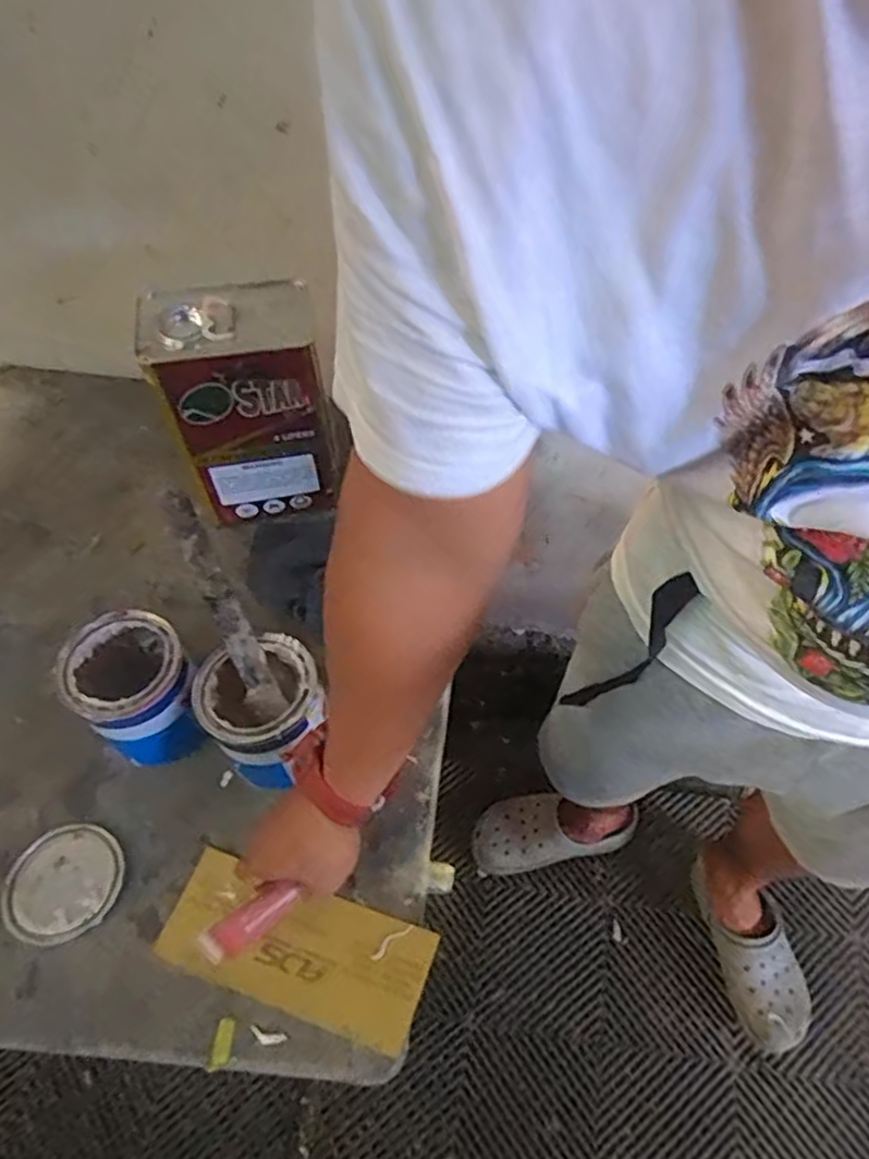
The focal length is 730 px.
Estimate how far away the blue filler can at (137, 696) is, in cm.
69.5
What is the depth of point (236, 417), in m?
0.76
